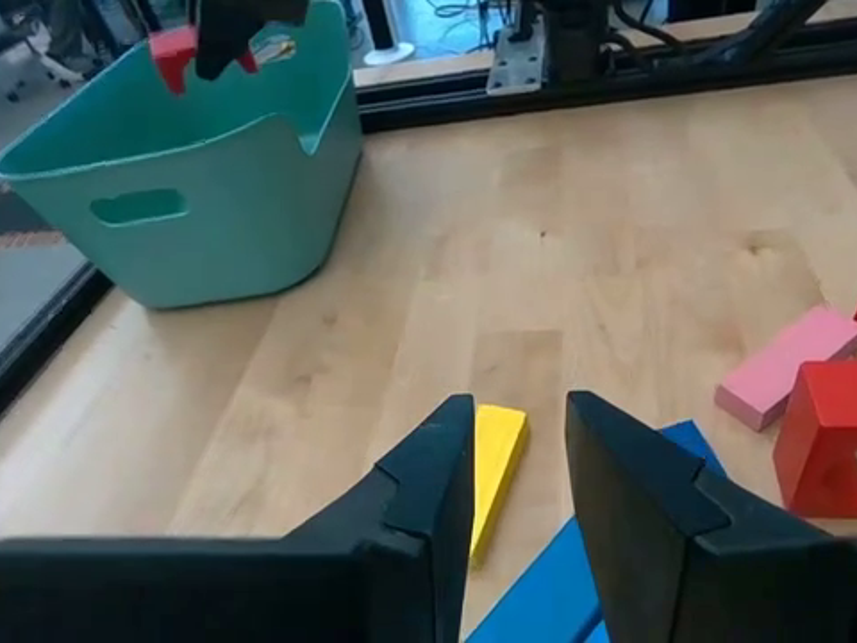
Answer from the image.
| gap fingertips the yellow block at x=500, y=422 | 0.163 m |
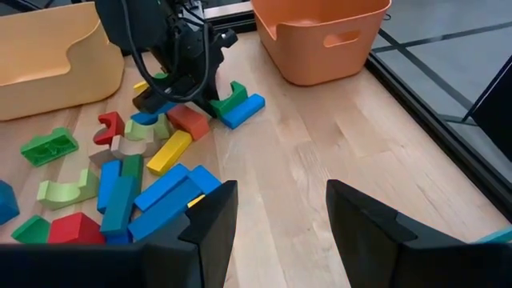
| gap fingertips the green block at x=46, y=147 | 0.430 m |
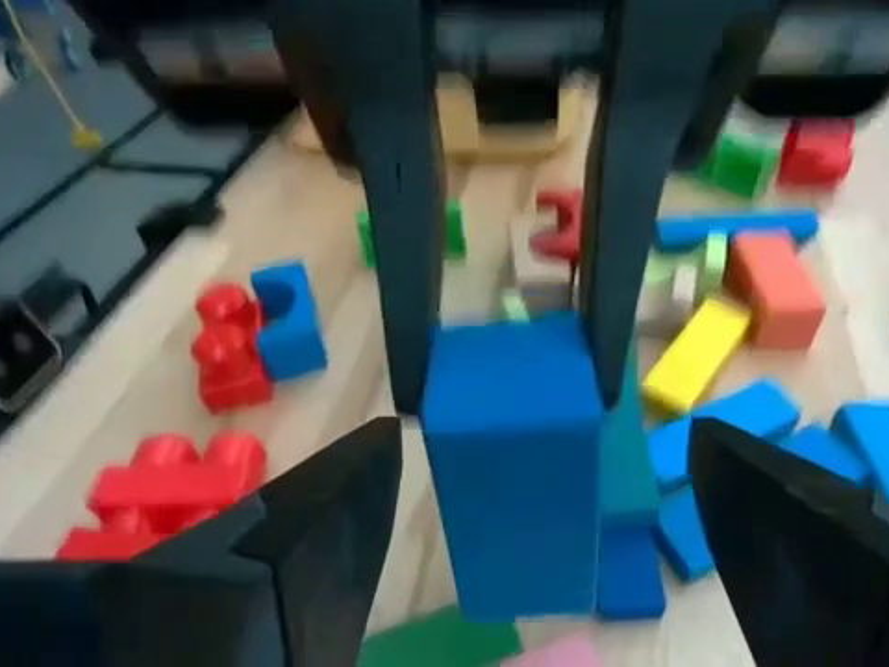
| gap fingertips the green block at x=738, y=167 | 0.348 m |
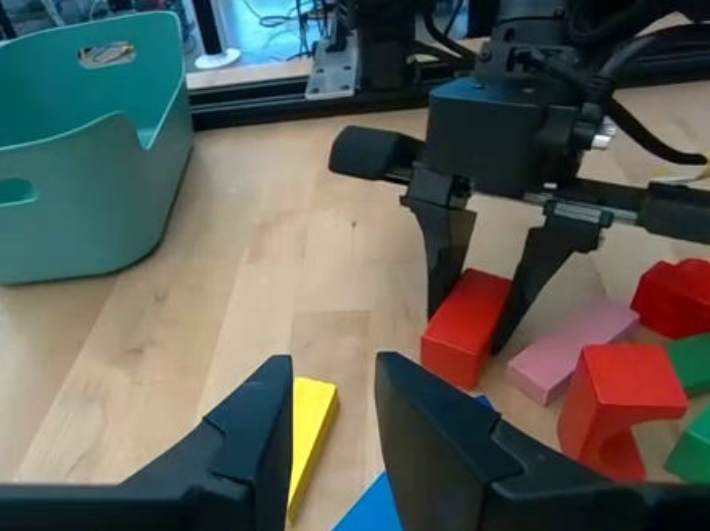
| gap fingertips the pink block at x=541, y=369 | 0.192 m |
